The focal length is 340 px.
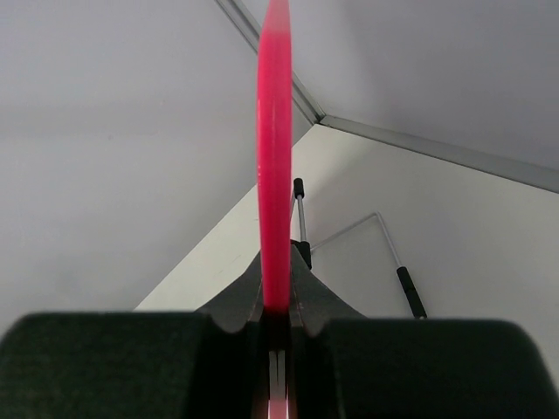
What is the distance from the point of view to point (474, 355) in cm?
3.0

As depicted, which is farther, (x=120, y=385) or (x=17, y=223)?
(x=17, y=223)

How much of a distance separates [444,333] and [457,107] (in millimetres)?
379

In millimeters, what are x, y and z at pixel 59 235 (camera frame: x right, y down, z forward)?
(-408, 39, 624)

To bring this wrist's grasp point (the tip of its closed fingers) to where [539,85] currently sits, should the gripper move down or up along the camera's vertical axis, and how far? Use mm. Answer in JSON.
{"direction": "up", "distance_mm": 116}

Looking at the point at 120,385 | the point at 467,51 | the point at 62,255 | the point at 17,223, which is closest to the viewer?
the point at 120,385

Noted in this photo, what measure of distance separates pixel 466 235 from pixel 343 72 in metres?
0.288

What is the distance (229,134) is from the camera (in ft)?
2.217

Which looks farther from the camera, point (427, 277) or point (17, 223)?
point (17, 223)

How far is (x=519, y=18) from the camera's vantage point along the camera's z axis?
0.231 m

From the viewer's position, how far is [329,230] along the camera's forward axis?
0.446 metres

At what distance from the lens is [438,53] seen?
0.312 m

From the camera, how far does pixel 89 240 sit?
25.49 inches

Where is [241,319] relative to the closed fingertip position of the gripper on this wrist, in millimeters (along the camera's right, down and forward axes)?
(-7, 5, -76)

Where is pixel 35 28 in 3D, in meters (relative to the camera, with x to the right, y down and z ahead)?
(-0.367, -0.279, 0.507)

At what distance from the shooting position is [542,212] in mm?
286

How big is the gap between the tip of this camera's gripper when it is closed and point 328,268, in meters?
0.267

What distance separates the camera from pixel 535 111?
0.278 meters

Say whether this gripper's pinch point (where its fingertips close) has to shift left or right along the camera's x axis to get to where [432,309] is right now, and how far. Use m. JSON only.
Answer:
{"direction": "right", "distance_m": 0.134}

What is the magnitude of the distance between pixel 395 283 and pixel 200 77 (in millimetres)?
498

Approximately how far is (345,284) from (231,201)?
409mm

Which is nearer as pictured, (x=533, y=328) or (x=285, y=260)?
(x=285, y=260)

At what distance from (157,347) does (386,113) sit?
0.500 m

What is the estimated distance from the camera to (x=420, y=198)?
381 millimetres

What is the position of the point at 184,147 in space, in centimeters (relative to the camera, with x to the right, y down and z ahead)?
(-18.3, -12.9, 65.2)

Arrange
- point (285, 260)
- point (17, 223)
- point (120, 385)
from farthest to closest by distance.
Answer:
point (17, 223) → point (285, 260) → point (120, 385)

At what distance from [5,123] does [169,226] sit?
31.4cm
